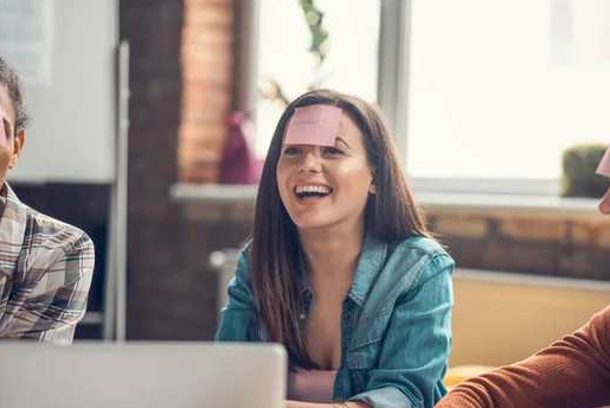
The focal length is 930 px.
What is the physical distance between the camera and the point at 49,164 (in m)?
2.90

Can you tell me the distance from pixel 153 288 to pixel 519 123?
1.56 meters

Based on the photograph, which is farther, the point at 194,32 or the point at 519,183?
the point at 194,32

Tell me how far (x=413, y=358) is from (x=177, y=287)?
6.70 ft

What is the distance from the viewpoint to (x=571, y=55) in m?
2.80

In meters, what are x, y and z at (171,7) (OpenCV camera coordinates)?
(-0.50, -0.74, 3.51)

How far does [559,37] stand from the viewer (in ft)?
9.27

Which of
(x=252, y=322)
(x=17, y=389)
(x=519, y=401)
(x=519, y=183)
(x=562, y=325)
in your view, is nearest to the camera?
(x=17, y=389)

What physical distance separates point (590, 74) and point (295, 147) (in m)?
1.32

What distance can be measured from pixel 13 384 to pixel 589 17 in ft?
7.60

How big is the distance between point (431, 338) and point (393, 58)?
171cm

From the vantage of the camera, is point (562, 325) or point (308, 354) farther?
point (562, 325)

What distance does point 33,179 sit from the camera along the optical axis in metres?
2.89

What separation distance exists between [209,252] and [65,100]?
2.76 ft

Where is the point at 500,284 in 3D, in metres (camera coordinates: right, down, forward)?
(0.55, 0.23, 2.60)

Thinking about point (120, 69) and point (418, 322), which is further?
point (120, 69)

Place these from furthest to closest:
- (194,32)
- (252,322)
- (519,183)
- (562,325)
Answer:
(194,32), (519,183), (562,325), (252,322)

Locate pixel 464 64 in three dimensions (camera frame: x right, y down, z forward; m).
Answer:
(0.53, -0.46, 3.06)

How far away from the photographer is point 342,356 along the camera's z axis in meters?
1.72

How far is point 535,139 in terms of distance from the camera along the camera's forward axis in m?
2.92

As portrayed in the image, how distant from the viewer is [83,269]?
175 cm

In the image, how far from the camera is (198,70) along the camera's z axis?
3.53m

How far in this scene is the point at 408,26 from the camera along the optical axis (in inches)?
126
